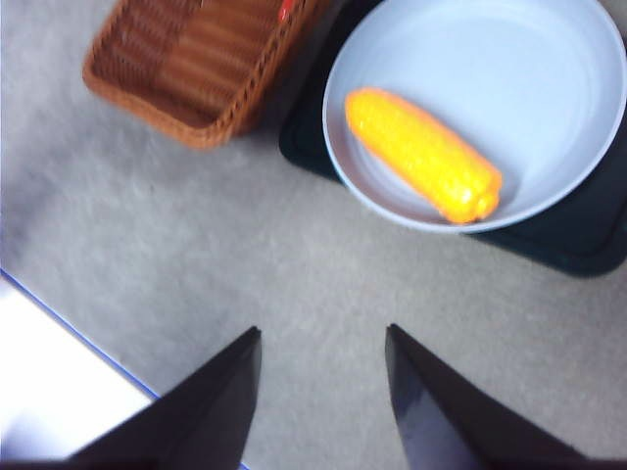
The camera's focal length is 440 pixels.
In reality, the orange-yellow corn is 4.4 cm wide.
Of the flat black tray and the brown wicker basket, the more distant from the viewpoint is the brown wicker basket.
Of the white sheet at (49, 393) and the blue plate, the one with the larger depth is the white sheet.
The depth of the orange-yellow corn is 28.7 cm.
